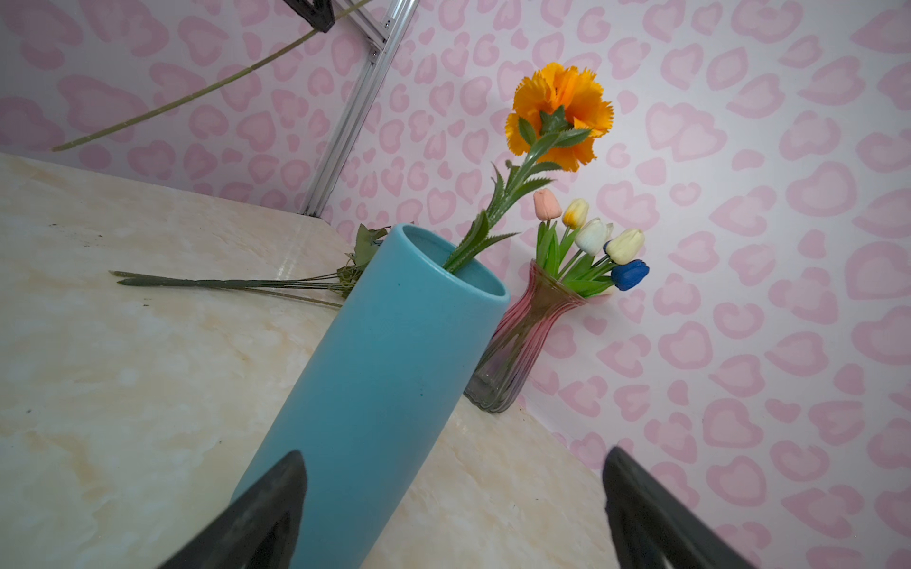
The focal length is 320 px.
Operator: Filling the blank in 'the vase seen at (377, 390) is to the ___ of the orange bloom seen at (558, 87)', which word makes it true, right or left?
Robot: Left
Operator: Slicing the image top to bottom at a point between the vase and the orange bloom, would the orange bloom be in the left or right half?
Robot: Right
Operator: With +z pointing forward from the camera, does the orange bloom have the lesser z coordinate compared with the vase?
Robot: No
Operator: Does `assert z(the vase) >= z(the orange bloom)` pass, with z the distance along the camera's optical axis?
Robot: No
